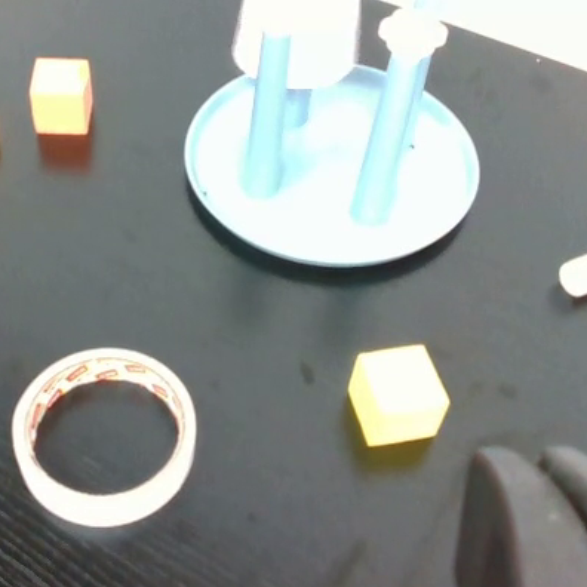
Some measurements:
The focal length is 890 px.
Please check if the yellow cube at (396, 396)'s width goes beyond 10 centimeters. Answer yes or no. No.
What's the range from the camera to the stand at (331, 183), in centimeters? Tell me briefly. The stand at (331, 183) appears at a camera distance of 57.3 centimeters.
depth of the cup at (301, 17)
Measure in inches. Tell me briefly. From where the picture was taken, the cup at (301, 17) is about 20.2 inches away.
